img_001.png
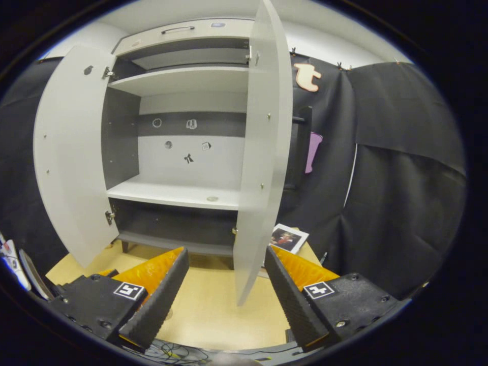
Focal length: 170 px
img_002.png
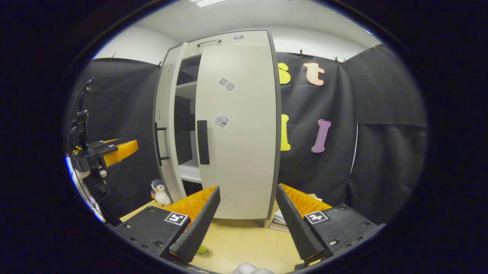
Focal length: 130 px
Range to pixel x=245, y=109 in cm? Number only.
33.9

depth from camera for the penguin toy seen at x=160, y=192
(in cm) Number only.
51.9

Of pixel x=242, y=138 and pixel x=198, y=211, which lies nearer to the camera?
pixel x=198, y=211

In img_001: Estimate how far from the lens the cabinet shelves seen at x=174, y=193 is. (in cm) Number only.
50.8

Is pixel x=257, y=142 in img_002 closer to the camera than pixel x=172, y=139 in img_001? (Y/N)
Y

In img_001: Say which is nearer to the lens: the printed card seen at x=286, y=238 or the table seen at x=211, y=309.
table

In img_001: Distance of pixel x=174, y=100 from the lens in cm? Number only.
54.5

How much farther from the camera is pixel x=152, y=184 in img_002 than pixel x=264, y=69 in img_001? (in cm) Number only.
32.6

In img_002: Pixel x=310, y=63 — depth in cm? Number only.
73.6

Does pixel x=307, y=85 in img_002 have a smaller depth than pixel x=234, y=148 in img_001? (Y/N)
N

